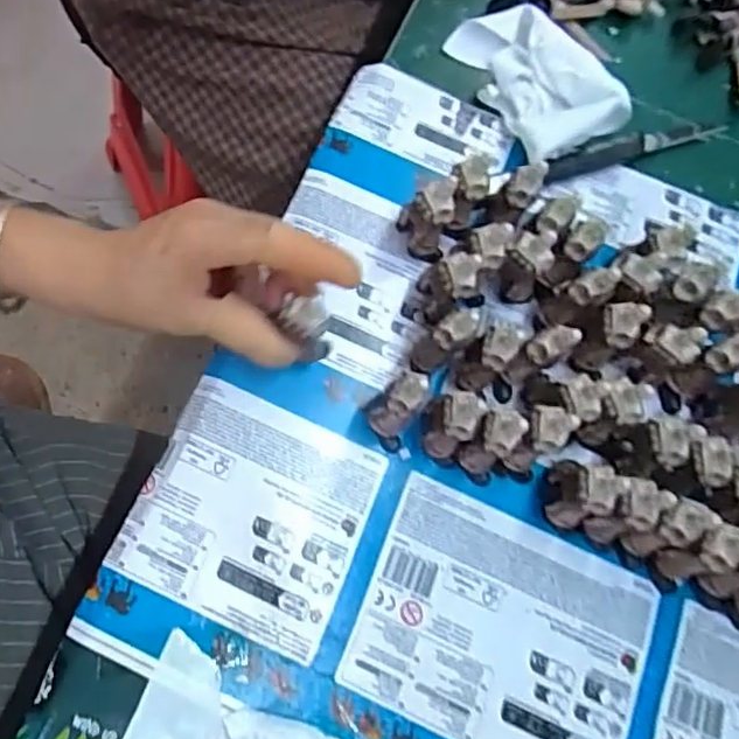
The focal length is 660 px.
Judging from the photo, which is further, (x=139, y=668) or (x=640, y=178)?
(x=640, y=178)

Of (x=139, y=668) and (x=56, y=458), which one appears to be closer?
(x=139, y=668)

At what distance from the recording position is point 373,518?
13.69 inches

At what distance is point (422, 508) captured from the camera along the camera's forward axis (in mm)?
357

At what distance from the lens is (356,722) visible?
0.320 meters

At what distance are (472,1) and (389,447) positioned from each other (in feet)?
0.990

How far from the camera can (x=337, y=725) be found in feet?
1.038

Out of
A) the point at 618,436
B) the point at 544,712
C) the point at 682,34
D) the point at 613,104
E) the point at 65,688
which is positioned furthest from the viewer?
the point at 682,34

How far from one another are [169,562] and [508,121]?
0.326m

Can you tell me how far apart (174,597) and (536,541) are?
185mm

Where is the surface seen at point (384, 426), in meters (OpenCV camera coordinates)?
(0.002, 0.028, 0.344)

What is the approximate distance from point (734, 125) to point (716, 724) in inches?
13.60

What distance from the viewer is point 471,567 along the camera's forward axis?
1.165ft

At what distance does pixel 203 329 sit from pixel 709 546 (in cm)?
25.1

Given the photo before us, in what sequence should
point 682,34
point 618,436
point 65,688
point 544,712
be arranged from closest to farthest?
point 65,688 < point 544,712 < point 618,436 < point 682,34

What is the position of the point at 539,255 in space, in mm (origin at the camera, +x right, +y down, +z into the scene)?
(78, -59, 360)

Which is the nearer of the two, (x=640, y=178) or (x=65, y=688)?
(x=65, y=688)

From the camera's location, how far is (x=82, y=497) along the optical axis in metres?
0.409

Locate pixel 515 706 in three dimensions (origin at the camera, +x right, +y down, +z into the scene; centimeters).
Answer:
(6.1, 15.8, 34.2)

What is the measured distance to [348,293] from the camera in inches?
14.80

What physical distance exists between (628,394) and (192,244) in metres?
0.217

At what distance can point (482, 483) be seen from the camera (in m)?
0.369

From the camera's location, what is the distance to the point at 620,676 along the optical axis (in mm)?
359
